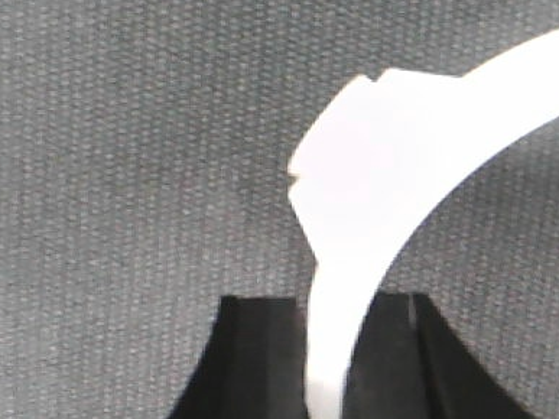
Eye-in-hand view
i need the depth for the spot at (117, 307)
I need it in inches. 6.1
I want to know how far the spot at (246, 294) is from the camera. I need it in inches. 6.0
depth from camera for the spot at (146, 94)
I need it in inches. 5.6
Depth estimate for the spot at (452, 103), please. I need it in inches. 4.2
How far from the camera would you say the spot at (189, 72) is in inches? 5.6
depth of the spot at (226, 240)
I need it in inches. 5.9
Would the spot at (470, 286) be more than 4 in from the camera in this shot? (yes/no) yes
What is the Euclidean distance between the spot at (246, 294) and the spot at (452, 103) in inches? 2.6
